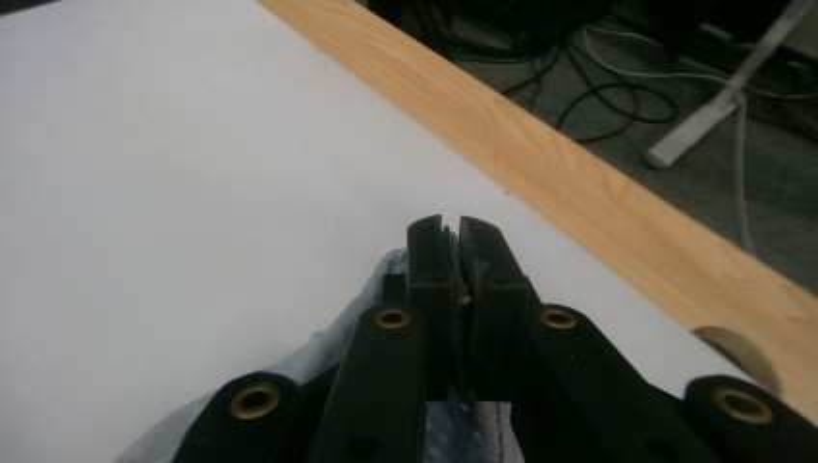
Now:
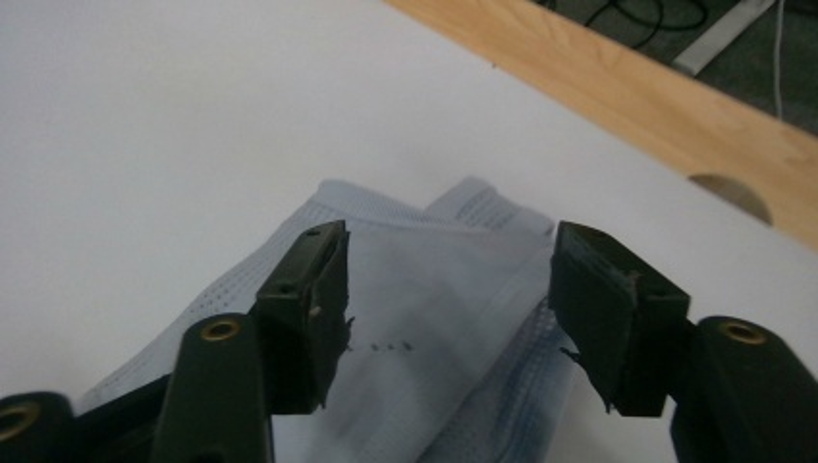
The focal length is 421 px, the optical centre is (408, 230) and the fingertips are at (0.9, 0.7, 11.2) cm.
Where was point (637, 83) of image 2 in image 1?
[644, 219]
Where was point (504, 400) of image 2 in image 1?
out of view
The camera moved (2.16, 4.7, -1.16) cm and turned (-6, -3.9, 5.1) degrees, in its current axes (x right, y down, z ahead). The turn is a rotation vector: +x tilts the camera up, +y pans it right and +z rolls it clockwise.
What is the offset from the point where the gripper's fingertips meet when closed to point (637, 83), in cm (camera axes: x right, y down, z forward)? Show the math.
Match in image 1: (644, 219)
Lens distortion: small
With the camera's turn undone = (644, 219) rotated by (6, 3.9, -5.1) degrees = (682, 150)
Disparity in y = 150 - 83 = 67 px
Pixels from centre = 150 - 230 = -80 px
Depth = (focal length * move down - pixels from centre * move ahead) / disparity = (421 * 4.7 - (-80) * (-1.16)) / 67 = (1978.7 - 92.8) / 67 = 1885.9 / 67 = 28.1 cm
Right of the camera ~ 15.4 cm
Down from the camera ~ -10.0 cm
Offset = (right, down, depth) - fingertips = (15.4, -10.0, 28.1) - (0.9, 0.7, 11.2) = (14.5, -10.7, 16.9) cm
Between the fingers? no
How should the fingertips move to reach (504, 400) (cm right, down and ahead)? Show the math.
Match in image 1: out of view, so can't triangulate
Depth by eye ~ 16.0 cm
Right of the camera = (x - centre x) * depth / focal length = (504 - 408) * 16.0 / 421 = 3.6 cm
Down from the camera = (y - centre y) * depth / focal length = (400 - 230) * 16.0 / 421 = 6.5 cm
Offset = (right, down, depth) - fingertips = (3.6, 6.5, 16.0) - (0.9, 0.7, 11.2) = (2.7, 5.8, 4.8) cm
Between the fingers? no
